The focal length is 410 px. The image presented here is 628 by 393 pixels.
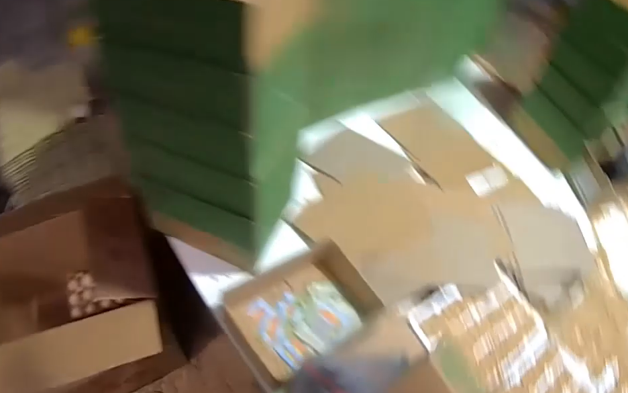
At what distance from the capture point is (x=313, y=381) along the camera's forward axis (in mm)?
317

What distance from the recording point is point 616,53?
30.09 inches

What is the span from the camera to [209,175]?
24.29 inches

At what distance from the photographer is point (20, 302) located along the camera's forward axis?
1.119 meters

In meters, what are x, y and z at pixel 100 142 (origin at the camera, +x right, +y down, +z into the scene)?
(-0.537, -0.145, 0.931)

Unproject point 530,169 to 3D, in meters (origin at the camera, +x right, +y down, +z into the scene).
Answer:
(0.621, -0.091, 1.076)

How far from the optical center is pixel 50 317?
1064mm

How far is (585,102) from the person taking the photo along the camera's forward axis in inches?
35.70

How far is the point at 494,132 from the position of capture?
1.157 metres

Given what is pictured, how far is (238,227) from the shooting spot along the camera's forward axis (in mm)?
681

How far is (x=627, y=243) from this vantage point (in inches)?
38.74
